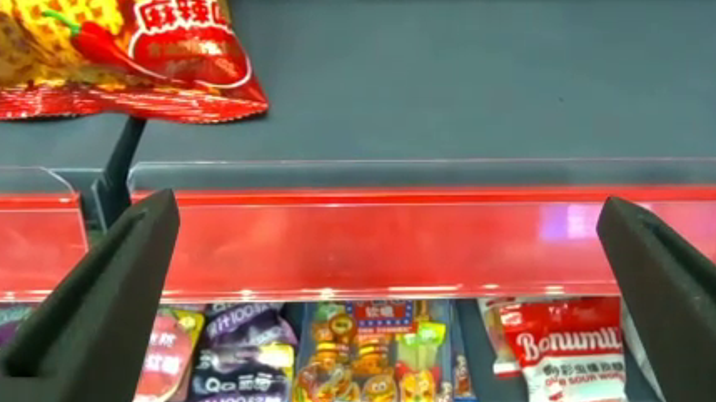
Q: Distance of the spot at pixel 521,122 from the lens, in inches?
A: It's about 8in away.
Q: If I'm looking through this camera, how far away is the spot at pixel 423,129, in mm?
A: I'd estimate 206mm.
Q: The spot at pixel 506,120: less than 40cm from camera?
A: Yes
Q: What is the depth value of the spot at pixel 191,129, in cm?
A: That's 20cm.
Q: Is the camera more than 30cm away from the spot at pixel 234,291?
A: No
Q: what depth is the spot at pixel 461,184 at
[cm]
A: Looks like 19cm.
